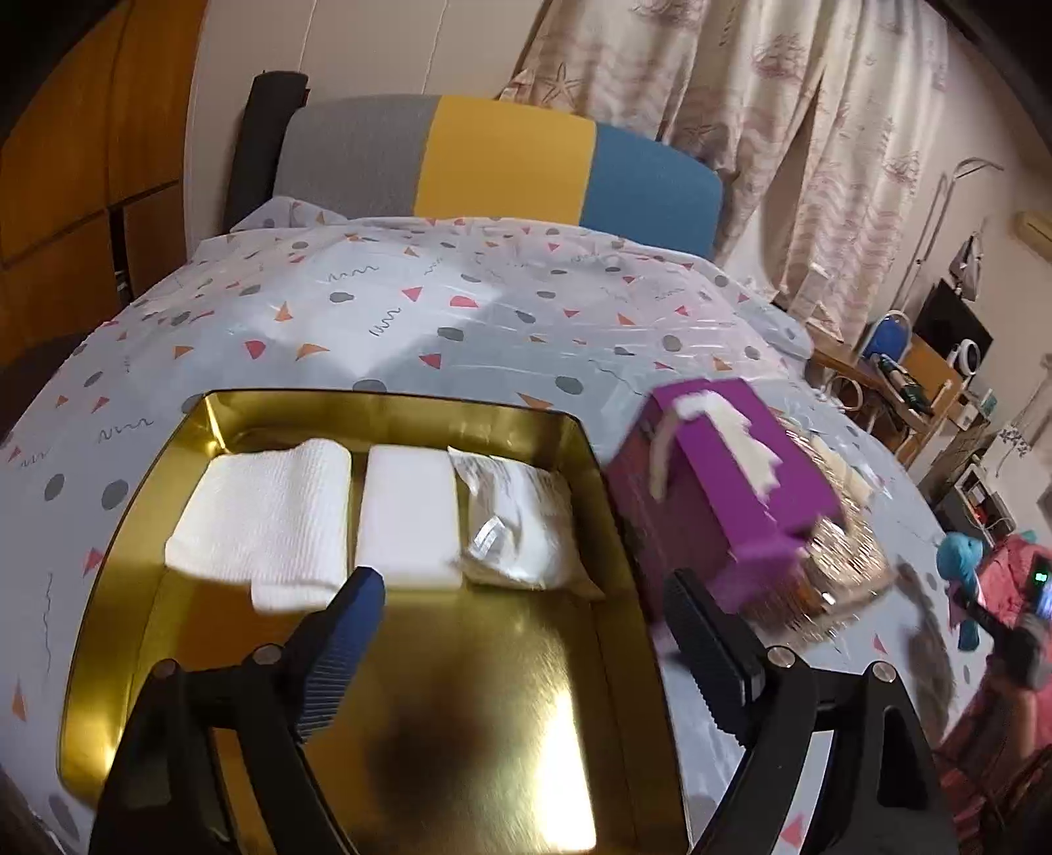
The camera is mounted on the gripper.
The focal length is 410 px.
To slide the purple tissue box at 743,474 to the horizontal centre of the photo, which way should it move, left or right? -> left
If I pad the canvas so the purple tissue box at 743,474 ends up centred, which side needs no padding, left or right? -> left
